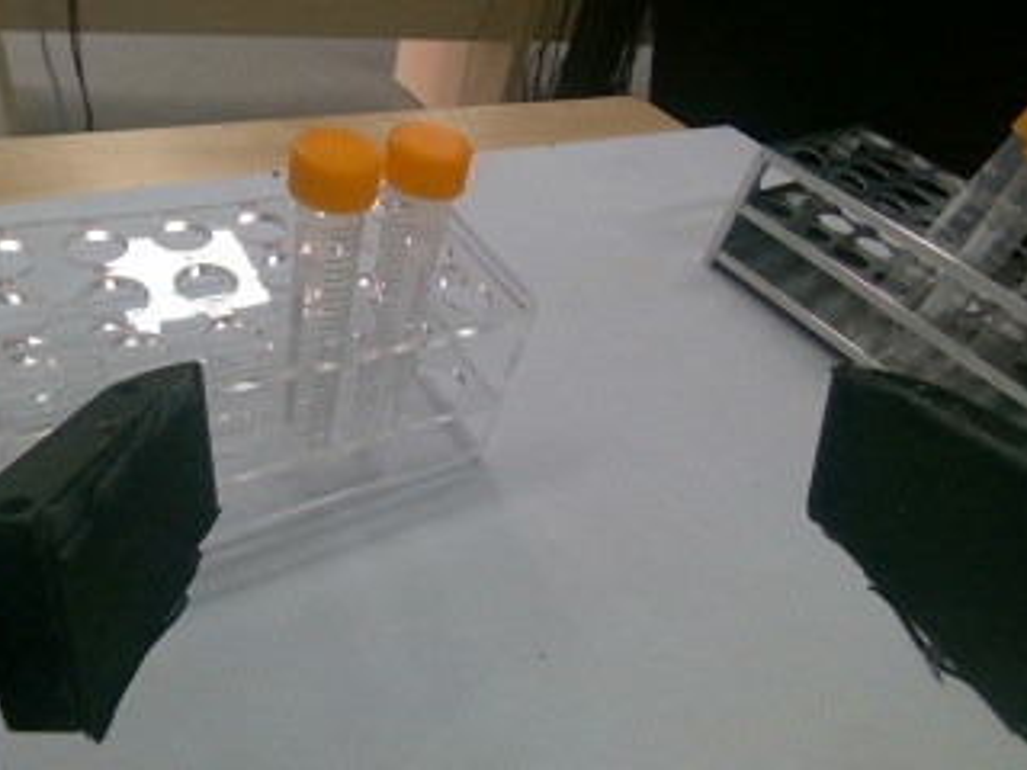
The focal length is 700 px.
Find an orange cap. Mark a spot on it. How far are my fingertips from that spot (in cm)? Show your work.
Where the fingertips would meet: at (502, 424), depth ~ 11.2 cm
Orange cap: at (338, 158), depth ~ 15.3 cm
Forward = object depth - fingertip depth = 15.3 - 11.2 = 4.1 cm
Right of the fingertips ~ -3.2 cm
Down from the fingertips ~ -5.6 cm
Total distance = sqrt(forward**2 + right**2 + down**2) = sqrt(4.1**2 + (-3.2)**2 + (-5.6)**2) = 7.6 cm
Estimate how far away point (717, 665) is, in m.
0.218
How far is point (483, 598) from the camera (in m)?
0.219
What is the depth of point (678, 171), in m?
0.487
